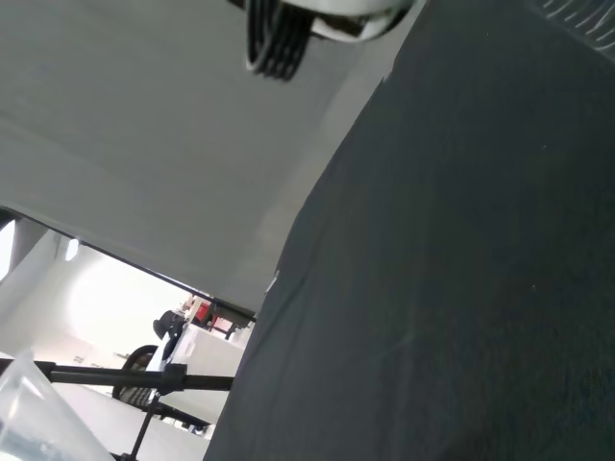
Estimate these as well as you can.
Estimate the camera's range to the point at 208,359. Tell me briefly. The distance between the lens and the point at 208,359 is 2.6 meters.
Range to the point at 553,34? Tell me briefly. The camera is separated from the point at 553,34 by 0.3 meters.
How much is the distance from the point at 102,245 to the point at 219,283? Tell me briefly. Between the point at 102,245 and the point at 219,283, the distance is 0.5 meters.
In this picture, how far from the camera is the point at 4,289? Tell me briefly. The distance from the camera to the point at 4,289 is 6.4 meters.
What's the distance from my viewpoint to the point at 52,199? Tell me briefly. The depth of the point at 52,199 is 2.4 meters.
